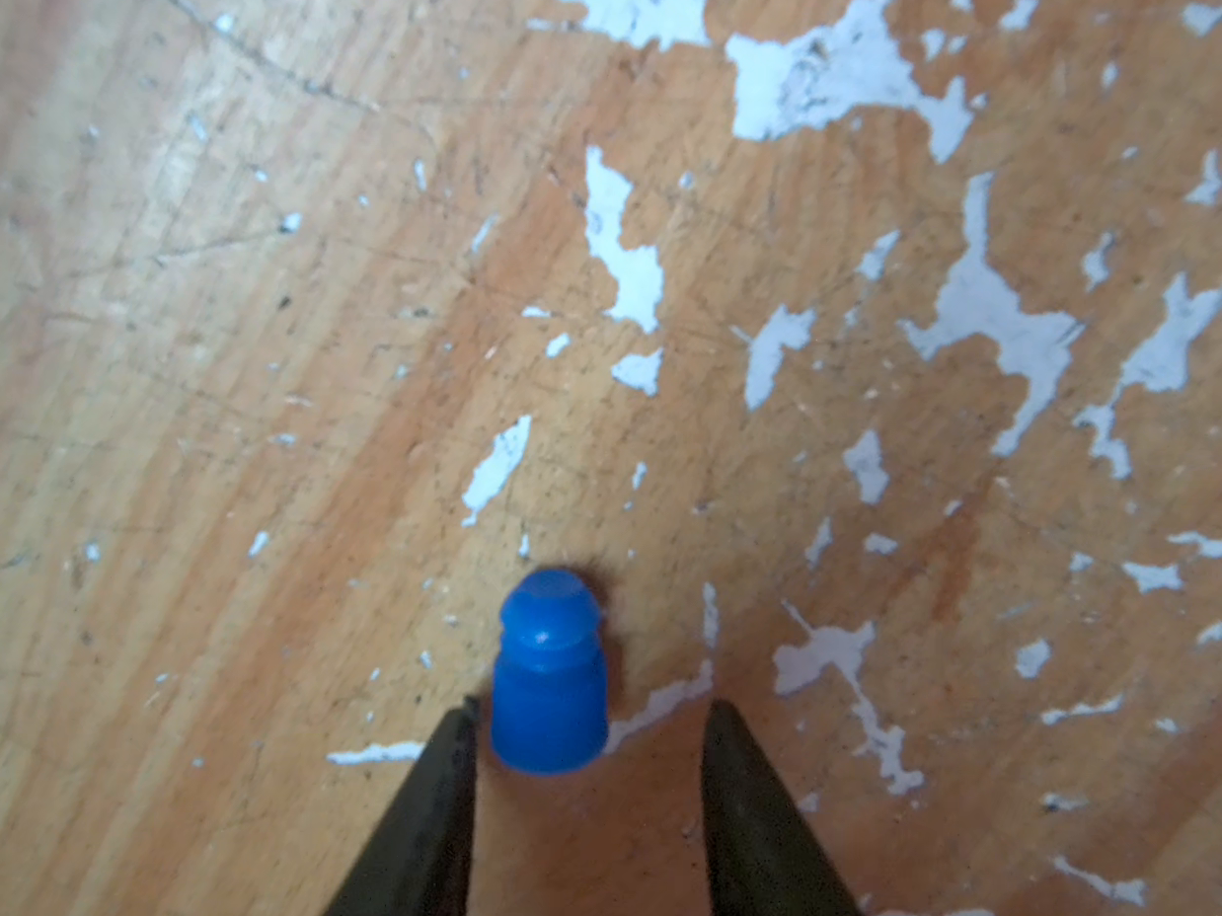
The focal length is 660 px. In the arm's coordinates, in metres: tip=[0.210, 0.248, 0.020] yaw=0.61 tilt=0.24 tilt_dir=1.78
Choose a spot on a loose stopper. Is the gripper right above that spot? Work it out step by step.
Loose stopper: pixel (547, 689)
Where the gripper would land: (596, 741)
Error right in the image ≈ -0.007 m
Error up in the image ≈ 0.011 m
Image right, in the arm's axes = (cos(yaw), sin(yaw)) = (cos(0.61), sin(0.61)) = (0.820, 0.573)
Image up, in the arm's axes = (-sin(yaw), cos(yaw)) = (-0.573, 0.820)
Move = error right * image right + error up * image up = -0.007 * (0.820, 0.573) + 0.011 * (-0.573, 0.820) = (-0.012, 0.005) m
Goal = tip + move = (0.210, 0.248) + (-0.012, 0.005) = (0.198, 0.253) m
Length of the move = sqrt((-0.012)^2 + 0.005^2) = 0.013 m
Lined up (within 0.02 m)? 0.013 < 0.02, so yes
